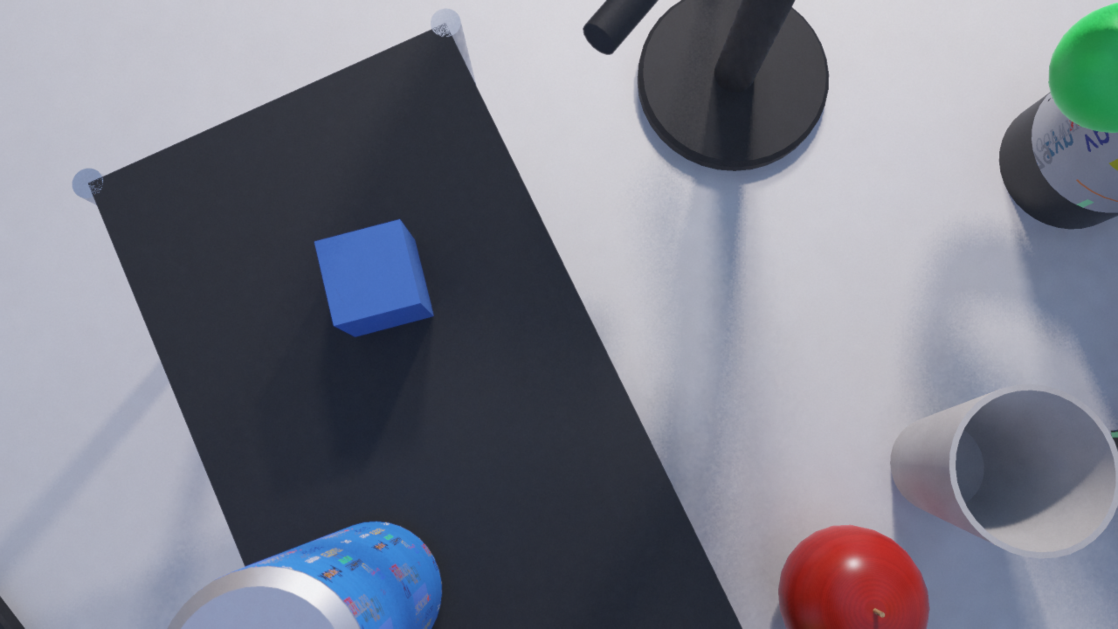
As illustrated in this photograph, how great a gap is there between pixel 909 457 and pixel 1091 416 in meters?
0.097

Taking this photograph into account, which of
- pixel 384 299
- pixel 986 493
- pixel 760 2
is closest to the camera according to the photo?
pixel 384 299

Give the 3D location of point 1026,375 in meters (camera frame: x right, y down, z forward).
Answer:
(0.295, 0.038, 0.541)

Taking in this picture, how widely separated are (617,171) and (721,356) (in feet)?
0.452

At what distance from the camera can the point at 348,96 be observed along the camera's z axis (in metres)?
0.369

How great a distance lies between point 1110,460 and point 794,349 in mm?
179

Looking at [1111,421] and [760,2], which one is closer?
[760,2]

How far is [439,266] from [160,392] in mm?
283

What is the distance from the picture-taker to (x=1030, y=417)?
46.7 cm

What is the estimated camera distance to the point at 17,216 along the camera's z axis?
1.838ft

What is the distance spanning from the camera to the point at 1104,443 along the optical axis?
427 millimetres

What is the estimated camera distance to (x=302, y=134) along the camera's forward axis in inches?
14.42

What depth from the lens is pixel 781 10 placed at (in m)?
0.452

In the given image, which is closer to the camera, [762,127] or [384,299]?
[384,299]

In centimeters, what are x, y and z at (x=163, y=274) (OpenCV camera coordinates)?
(-16.4, -1.7, 35.7)

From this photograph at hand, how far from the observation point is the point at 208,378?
0.351 meters

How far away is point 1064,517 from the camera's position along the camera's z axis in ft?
1.456
